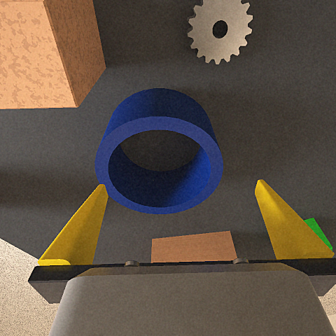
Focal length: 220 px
> Determine the axial distance between the fingertips and the roll of tape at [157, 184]. (in m) Leave out the unit.
0.067
> Determine the axial distance between the fingertips and the gear. (in m) Leave out the unit.
0.075
> Determine the axial distance between the fingertips and the box at [24, 53]. (in m) Leave out the unit.
0.016
> Tell me the sideways distance I'd have to cover to line up with the roll of tape. (in m)
left by 0.019
> Is my end effector aligned on the box at [24, 53] inside 0.04m?
Nope.
> lateral offset of the gear from the gripper fingers (m)?
right by 0.032
